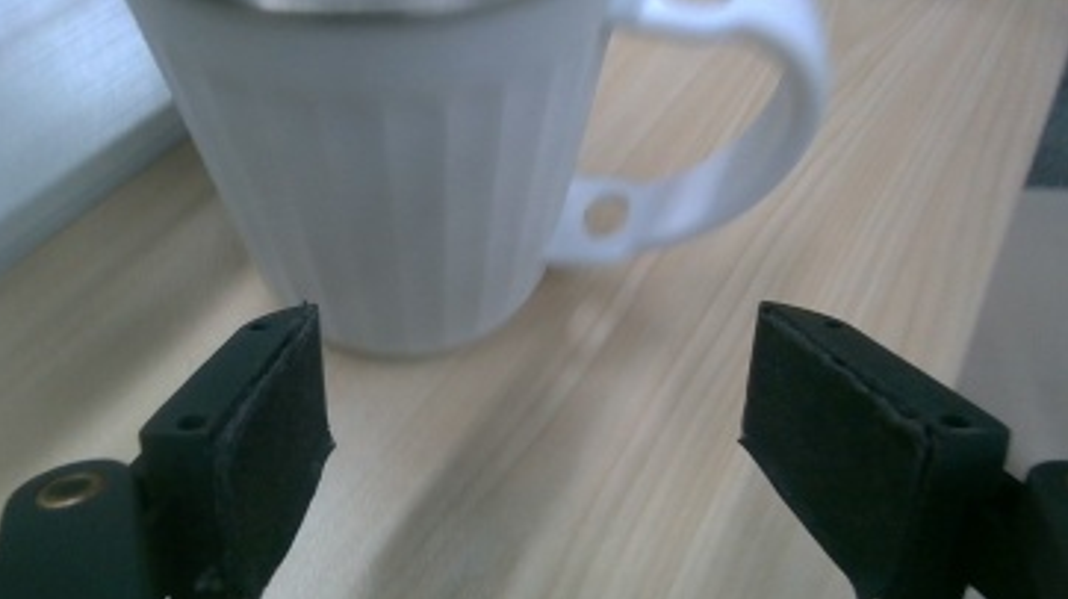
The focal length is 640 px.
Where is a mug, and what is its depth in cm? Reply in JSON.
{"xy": [382, 75], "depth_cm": 8.8}
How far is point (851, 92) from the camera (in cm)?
22.7
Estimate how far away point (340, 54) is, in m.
0.085
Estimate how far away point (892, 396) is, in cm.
7.2
